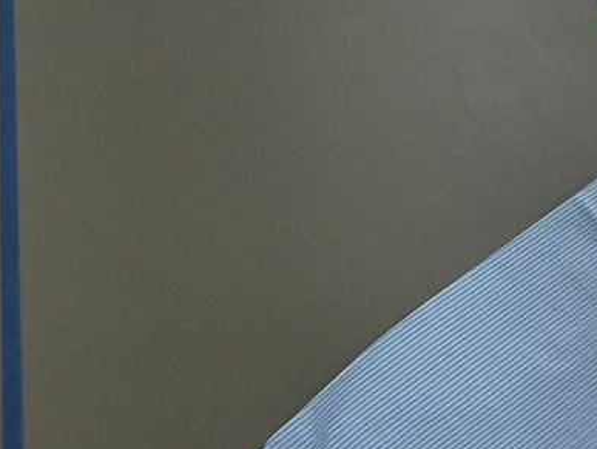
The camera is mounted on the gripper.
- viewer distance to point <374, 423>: 36.6 cm
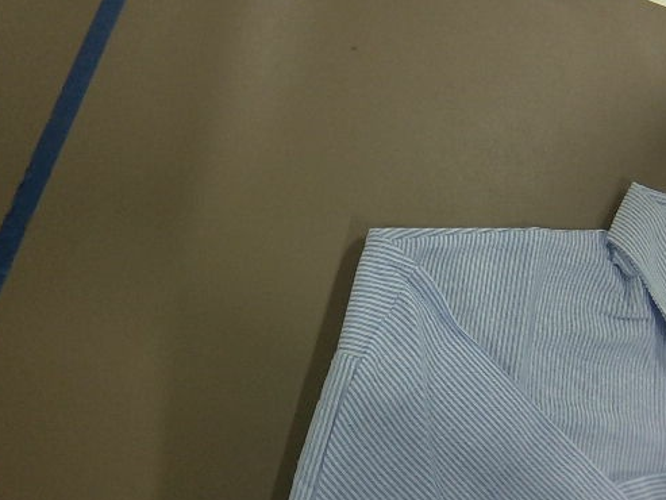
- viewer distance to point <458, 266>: 32.4 cm
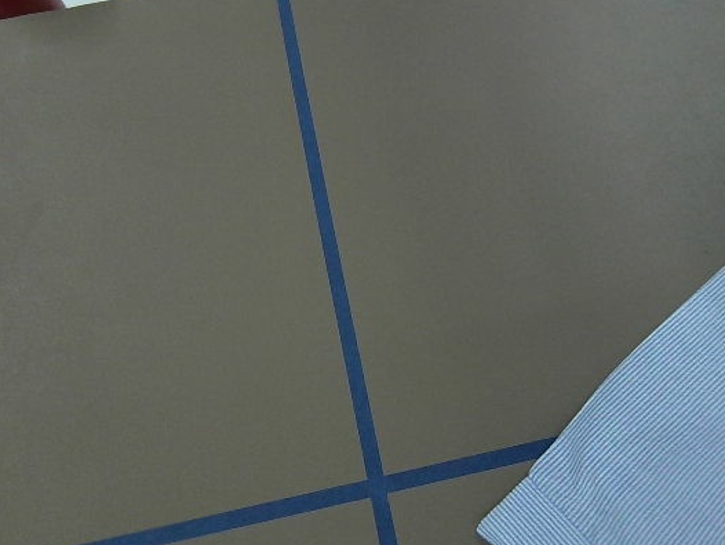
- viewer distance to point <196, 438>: 39.1 cm
